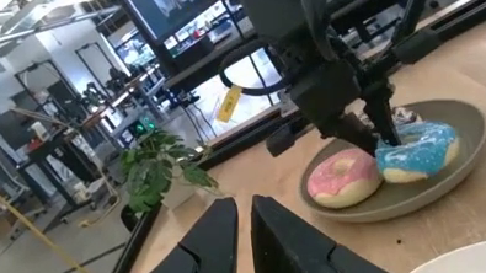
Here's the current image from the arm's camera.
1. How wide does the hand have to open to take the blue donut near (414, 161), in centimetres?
7.3 cm
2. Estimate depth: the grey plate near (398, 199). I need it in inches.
14.9 in
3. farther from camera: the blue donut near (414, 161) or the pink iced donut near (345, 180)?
The pink iced donut
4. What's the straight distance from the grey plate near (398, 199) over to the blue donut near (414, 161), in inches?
1.7 in
